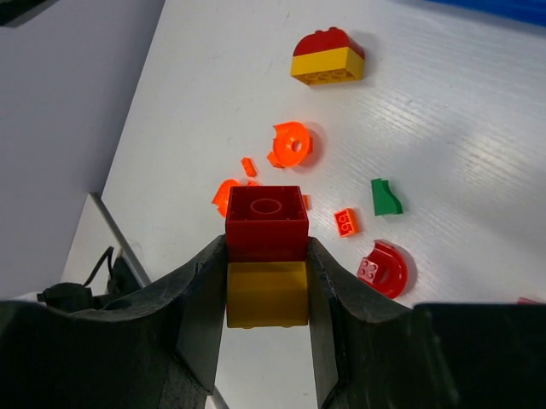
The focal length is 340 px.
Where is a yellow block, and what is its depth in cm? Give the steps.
Location: (268, 296)
Edge pixels: (266, 263), (268, 326)
Apparent size = √((268 - 266)² + (326 - 263)²) = 63 px
Real size ≈ 2.4 cm
Depth = focal length · real size / apparent size = 340 · 2.4 / 63 = 13.0 cm
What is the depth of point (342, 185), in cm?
32.6
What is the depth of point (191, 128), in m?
0.495
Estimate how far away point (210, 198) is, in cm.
45.6
